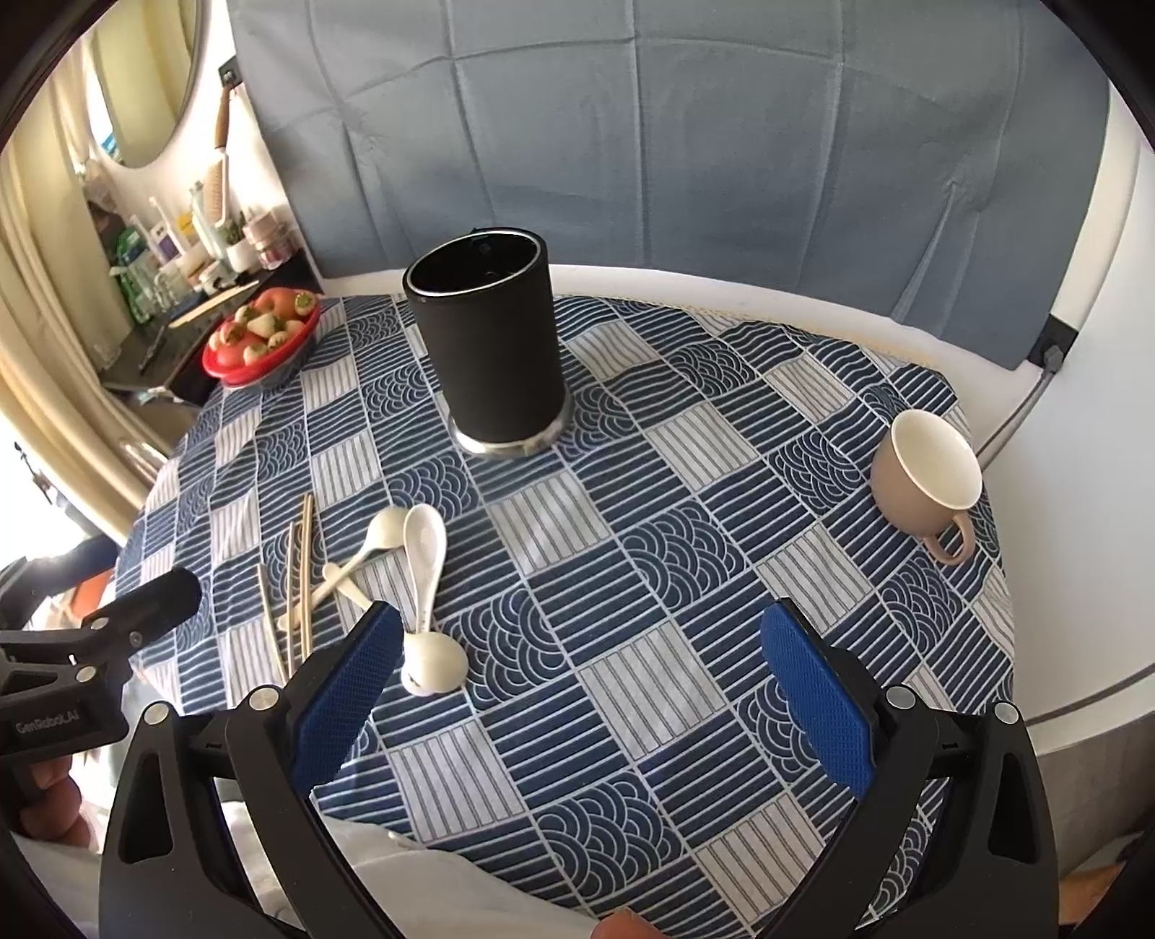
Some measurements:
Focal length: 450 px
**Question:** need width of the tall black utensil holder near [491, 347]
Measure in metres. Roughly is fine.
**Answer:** 0.10 metres

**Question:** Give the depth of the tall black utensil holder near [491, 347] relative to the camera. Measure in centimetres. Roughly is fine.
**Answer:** 29 centimetres

